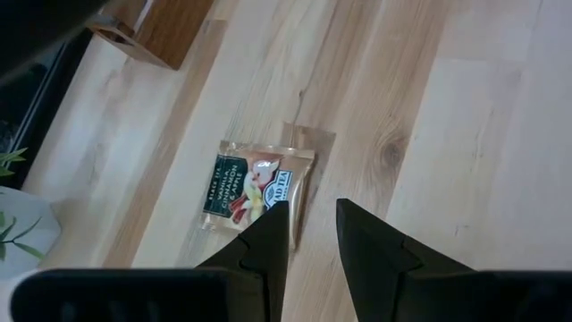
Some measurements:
Looking through the wrist camera, the vertical separation between the gripper's forward line and the plant located at (x=22, y=246) is 8 centimetres down.
To be in line with the plant located at (x=22, y=246), the fingertips should slide 22 centimetres to the left.
The plant located at (x=22, y=246) is at a depth of 22 centimetres.
